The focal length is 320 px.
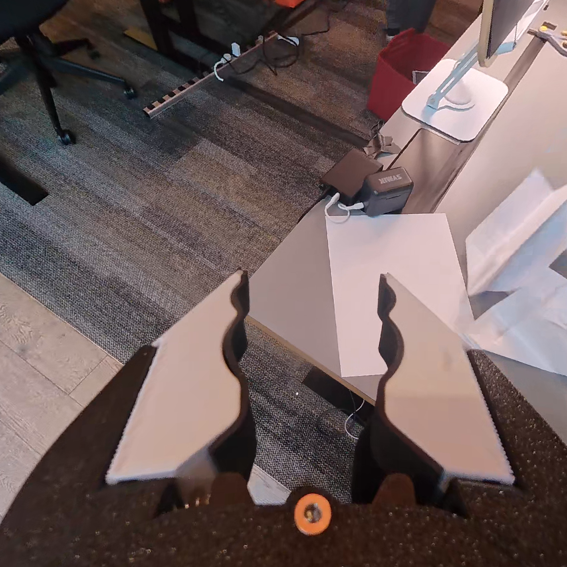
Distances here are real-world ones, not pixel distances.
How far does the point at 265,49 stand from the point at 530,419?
91.54 inches

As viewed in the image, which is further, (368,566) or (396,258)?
(396,258)

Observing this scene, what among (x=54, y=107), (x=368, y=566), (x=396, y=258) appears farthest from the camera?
(x=54, y=107)

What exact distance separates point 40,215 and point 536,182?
67.02 inches

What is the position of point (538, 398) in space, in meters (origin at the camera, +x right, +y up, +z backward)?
(0.367, -0.165, -0.406)

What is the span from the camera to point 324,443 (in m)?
0.99

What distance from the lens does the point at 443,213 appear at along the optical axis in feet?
1.83

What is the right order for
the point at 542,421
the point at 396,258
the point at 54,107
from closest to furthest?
1. the point at 542,421
2. the point at 396,258
3. the point at 54,107

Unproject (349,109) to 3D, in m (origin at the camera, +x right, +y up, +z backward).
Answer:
(0.368, 0.894, -1.727)

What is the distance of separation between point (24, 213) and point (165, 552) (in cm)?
178.0

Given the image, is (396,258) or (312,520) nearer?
(312,520)

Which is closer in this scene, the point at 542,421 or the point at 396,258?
the point at 542,421

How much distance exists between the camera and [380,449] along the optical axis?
0.07 meters

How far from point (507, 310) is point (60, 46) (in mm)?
2148

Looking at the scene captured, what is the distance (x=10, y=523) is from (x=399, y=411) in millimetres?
74

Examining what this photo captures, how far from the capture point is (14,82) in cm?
162.9

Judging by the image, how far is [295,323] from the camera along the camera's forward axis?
47.8cm

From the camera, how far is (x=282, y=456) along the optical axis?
0.98m

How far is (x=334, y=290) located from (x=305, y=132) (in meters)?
1.38

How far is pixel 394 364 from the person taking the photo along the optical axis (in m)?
0.09

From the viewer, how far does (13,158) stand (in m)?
1.62

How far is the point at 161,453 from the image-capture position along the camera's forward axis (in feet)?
0.21

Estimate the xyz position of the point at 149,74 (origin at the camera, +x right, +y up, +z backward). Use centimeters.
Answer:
(-66.9, 107.6, -187.9)
